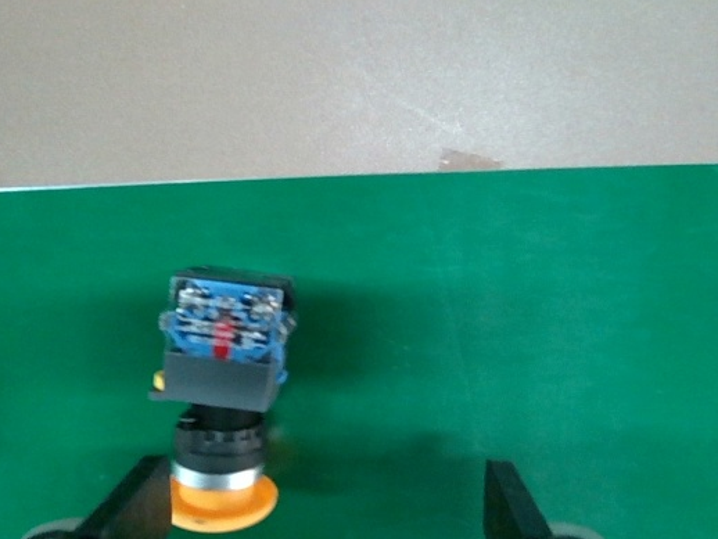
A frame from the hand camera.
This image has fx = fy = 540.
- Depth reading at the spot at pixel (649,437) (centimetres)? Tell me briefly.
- Its depth is about 18.0 centimeters.
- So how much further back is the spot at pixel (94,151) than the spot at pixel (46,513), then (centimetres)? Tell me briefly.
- 6.2 centimeters behind.
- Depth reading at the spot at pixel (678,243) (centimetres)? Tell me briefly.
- 17.4 centimeters, roughly.
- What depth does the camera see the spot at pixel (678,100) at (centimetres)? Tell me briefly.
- Around 23.7 centimeters.
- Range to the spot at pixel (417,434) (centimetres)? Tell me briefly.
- Around 18.4 centimeters.
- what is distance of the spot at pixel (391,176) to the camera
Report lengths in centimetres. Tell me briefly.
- Maybe 17.6 centimeters.
